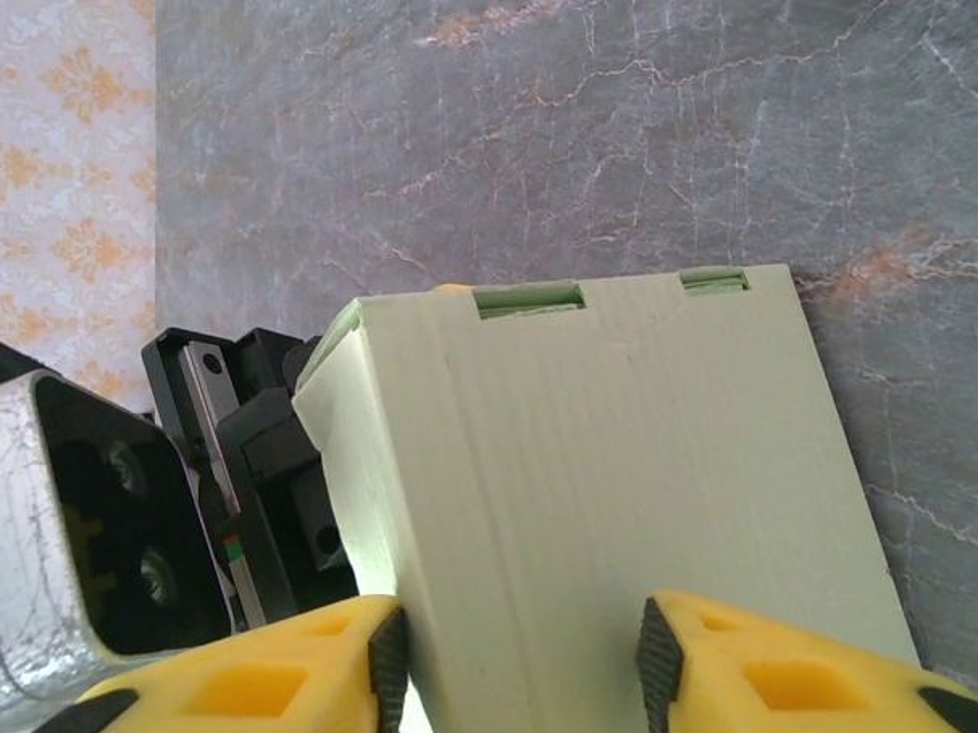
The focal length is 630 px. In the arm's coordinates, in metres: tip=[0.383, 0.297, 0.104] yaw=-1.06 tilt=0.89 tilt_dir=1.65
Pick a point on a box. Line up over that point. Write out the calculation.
Box: pixel (551, 452)
Where the gripper would land: (790, 502)
Error right in the picture ≈ 0.001 m
Error up in the picture ≈ 0.025 m
Picture right, in the arm's axes = (cos(yaw), sin(yaw)) = (cos(-1.06), sin(-1.06)) = (0.489, -0.872)
Picture up, in the arm's axes = (-sin(yaw), cos(yaw)) = (0.872, 0.489)
Move = error right · picture right + error up · picture up = 0.001 · (0.489, -0.872) + 0.025 · (0.872, 0.489) = (0.022, 0.011) m
New position = tip + move = (0.383, 0.297) + (0.022, 0.011) = (0.405, 0.308) m
Distance to move = √(0.022² + 0.011²) = 0.025 m
Lined up before moving (within 0.02 m)? 0.025 ≥ 0.02, so no
